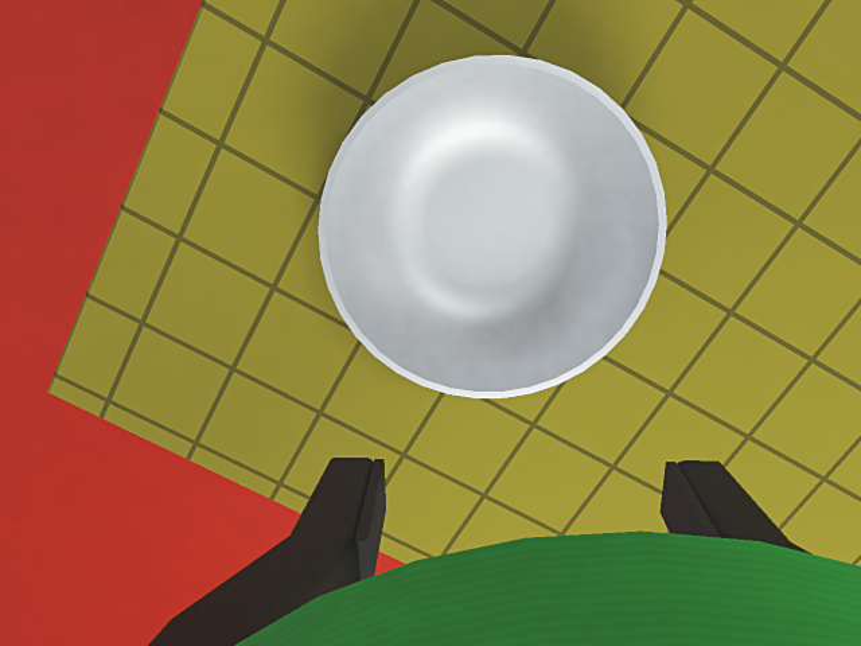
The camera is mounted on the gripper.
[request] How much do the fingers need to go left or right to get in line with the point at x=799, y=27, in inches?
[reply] right: 4.9
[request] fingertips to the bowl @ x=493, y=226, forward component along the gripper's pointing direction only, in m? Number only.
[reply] 0.196
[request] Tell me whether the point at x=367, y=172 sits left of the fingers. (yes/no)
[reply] yes
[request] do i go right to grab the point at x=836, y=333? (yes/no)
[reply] yes
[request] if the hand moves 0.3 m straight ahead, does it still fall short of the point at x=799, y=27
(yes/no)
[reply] no
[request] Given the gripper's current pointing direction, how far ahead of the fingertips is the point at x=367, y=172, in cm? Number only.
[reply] 18.1
